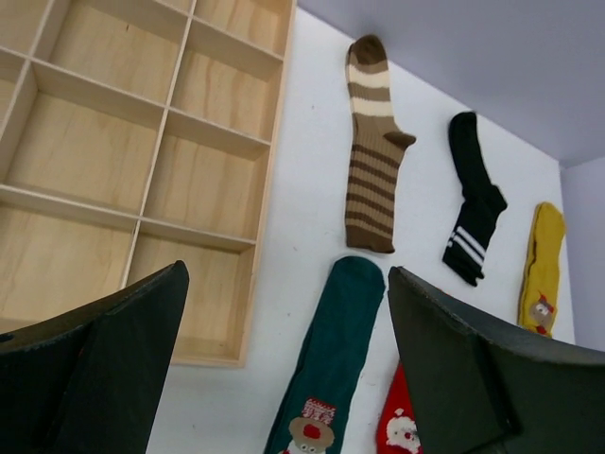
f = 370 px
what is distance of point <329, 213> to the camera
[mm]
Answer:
Roughly 468 millimeters.
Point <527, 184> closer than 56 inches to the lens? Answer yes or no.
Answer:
Yes.
